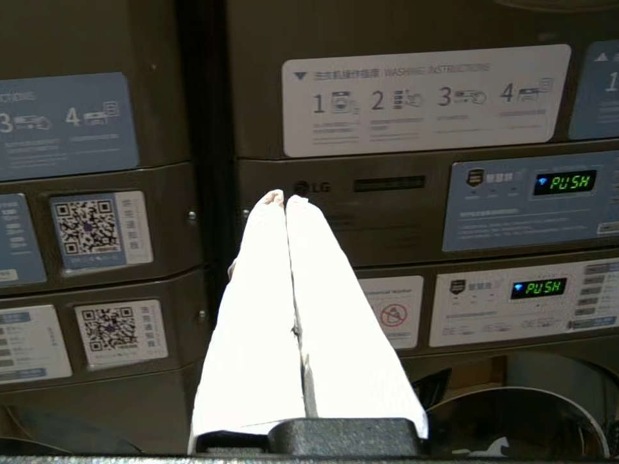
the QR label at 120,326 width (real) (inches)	4
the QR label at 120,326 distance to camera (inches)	20
